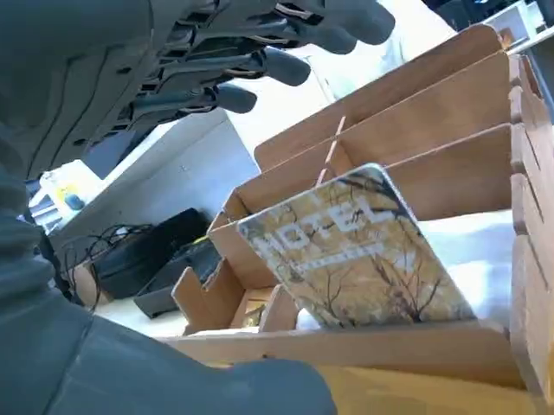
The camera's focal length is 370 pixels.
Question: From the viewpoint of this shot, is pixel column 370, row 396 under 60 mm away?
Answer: No

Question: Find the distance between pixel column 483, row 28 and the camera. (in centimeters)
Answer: About 17.6 cm

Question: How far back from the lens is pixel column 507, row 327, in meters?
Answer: About 0.092 m

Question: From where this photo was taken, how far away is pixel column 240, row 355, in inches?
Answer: About 6.5 in

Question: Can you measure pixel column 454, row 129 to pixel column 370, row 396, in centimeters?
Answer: About 13.2 cm

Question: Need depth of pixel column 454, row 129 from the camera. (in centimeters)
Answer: About 18.1 cm

